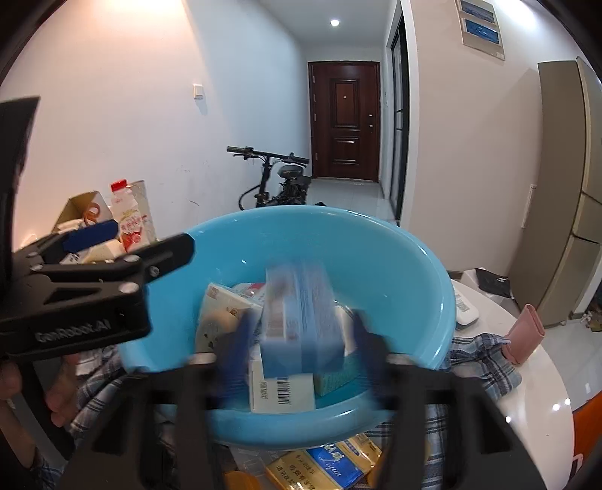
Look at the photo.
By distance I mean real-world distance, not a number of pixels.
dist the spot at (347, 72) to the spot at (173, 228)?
356.2 cm
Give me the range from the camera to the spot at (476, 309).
26.7 cm
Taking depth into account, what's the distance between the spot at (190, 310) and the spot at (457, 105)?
151.6 cm
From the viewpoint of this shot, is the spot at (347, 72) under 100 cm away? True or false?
false
